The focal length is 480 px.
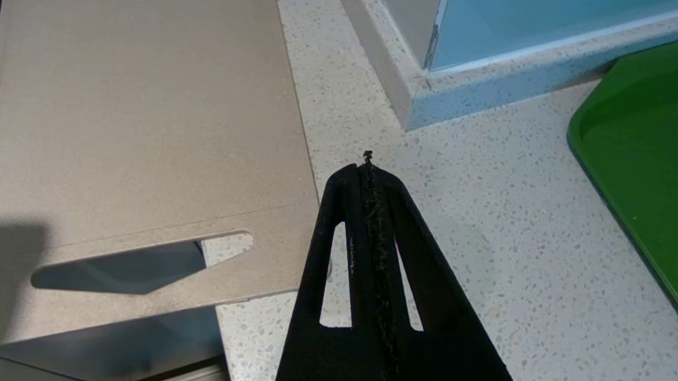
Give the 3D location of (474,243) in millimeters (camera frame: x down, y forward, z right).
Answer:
(38, 342, 94)

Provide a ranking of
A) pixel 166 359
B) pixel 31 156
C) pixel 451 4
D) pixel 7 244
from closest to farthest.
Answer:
pixel 451 4 < pixel 7 244 < pixel 31 156 < pixel 166 359

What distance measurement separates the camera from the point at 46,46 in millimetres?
412

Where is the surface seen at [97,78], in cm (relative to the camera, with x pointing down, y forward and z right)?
(-9.5, 39.8, -20.6)

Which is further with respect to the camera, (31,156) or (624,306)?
(31,156)

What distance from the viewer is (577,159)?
36.7 cm

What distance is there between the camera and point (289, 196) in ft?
1.158

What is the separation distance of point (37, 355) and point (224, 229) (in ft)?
1.639

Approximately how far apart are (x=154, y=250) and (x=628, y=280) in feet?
1.069

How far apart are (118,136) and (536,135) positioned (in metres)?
0.330

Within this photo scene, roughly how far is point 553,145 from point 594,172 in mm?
39

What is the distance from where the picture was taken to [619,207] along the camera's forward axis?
346 millimetres

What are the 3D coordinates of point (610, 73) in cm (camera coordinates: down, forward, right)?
(-9.0, 37.9, 20.9)

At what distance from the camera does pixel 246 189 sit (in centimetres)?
35.4

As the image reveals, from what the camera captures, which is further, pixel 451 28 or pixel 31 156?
pixel 31 156

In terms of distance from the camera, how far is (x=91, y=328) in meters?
0.300

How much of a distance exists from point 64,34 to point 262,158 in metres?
0.225

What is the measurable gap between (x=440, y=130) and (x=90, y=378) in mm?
796

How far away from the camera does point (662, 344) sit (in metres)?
0.311

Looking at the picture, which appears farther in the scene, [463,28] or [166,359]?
[166,359]

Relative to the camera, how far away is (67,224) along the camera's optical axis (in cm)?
33.6

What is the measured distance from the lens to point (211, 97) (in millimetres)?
393

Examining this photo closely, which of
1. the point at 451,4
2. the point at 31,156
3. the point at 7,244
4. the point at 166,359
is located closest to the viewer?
the point at 451,4
